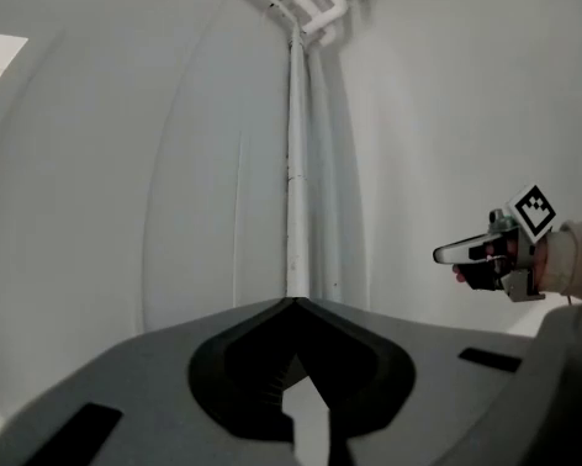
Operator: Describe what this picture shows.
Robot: A wide-angle view looks up past a grey and black gripper at a pale room corner with pipes, while a hand-held device bearing a black-and-white square marker reaches in from the right.
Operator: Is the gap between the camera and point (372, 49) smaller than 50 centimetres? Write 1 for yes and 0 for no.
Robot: 0
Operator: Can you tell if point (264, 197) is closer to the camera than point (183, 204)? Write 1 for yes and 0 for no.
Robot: 0
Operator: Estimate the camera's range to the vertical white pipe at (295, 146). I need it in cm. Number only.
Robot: 74.2
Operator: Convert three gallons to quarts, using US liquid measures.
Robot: Three US gallons equal 12 quarts.
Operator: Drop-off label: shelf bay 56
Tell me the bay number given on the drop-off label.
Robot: Bay 56
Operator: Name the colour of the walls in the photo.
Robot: Light grey or white
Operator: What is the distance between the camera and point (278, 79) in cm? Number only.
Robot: 77.8
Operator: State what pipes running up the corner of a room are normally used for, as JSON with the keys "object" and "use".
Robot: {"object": "pipes", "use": "carrying water or other fluids through a building"}
